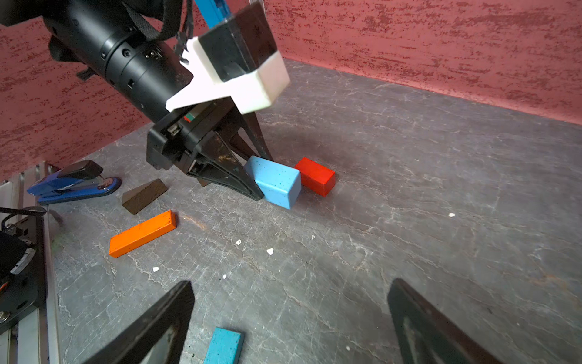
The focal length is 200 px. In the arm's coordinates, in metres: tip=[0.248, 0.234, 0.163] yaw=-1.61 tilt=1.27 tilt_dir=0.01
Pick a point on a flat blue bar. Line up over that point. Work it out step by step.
Flat blue bar: at (223, 346)
Spot straight below the gripper: (312, 351)
Offset right in the image: about -0.084 m
Offset up in the image: about 0.003 m
Image right, in the arm's axes = (cos(yaw), sin(yaw)) = (cos(-1.61), sin(-1.61)) = (-0.039, -0.999)
Image up, in the arm's axes = (-sin(yaw), cos(yaw)) = (0.999, -0.039)
Move = offset right * image right + offset up * image up = -0.084 * (-0.039, -0.999) + 0.003 * (0.999, -0.039) = (0.006, 0.084) m
Goal = tip + move = (0.248, 0.234) + (0.006, 0.084) = (0.254, 0.318) m
Distance to move = sqrt(0.006^2 + 0.084^2) = 0.084 m
Lined up already (within 0.02 m)? 0.084 >= 0.02, so no
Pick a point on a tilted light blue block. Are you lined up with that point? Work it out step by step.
Tilted light blue block: at (276, 183)
Spot straight below the gripper: (312, 351)
Offset right in the image: about -0.016 m
Offset up in the image: about 0.103 m
Image right, in the arm's axes = (cos(yaw), sin(yaw)) = (cos(-1.61), sin(-1.61)) = (-0.039, -0.999)
Image up, in the arm's axes = (-sin(yaw), cos(yaw)) = (0.999, -0.039)
Move = offset right * image right + offset up * image up = -0.016 * (-0.039, -0.999) + 0.103 * (0.999, -0.039) = (0.104, 0.012) m
Goal = tip + move = (0.248, 0.234) + (0.104, 0.012) = (0.352, 0.246) m
Distance to move = sqrt(0.104^2 + 0.012^2) = 0.105 m
Lined up (within 0.02 m)? 0.105 >= 0.02, so no
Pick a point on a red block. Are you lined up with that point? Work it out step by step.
Red block: at (314, 176)
Spot straight below the gripper: (312, 351)
Offset right in the image: about 0.023 m
Offset up in the image: about 0.187 m
Image right, in the arm's axes = (cos(yaw), sin(yaw)) = (cos(-1.61), sin(-1.61)) = (-0.039, -0.999)
Image up, in the arm's axes = (-sin(yaw), cos(yaw)) = (0.999, -0.039)
Move = offset right * image right + offset up * image up = 0.023 * (-0.039, -0.999) + 0.187 * (0.999, -0.039) = (0.186, -0.030) m
Goal = tip + move = (0.248, 0.234) + (0.186, -0.030) = (0.434, 0.204) m
Distance to move = sqrt(0.186^2 + (-0.030)^2) = 0.188 m
Lined up (within 0.02 m)? 0.188 >= 0.02, so no
